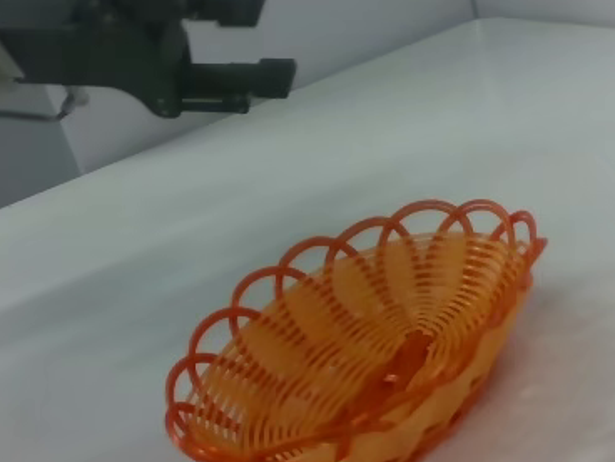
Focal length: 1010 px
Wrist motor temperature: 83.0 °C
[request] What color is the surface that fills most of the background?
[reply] White or pale grey
[request] Would you say point (609,399) or the basket near (358,352) is farther from the camera?
[reply] the basket near (358,352)
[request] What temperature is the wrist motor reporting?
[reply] 83.0 °C
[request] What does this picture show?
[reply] An empty orange woven basket with a looped rim sits on a pale surface, with a dark mechanical part, likely the gripper, at the upper left.
[request] Find the distance between point (261,253) and the camera. I need it in cm.
[reply] 57.5 centimeters
[request] Please tell me the depth of point (326,298) as seen from the camera. I need it in cm.
[reply] 43.7 centimeters
[request] Give me the depth of point (20,410). I need it in cm.
[reply] 48.3 centimeters
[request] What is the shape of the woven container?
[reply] It is an elongated oval with a scalloped, looped rim.
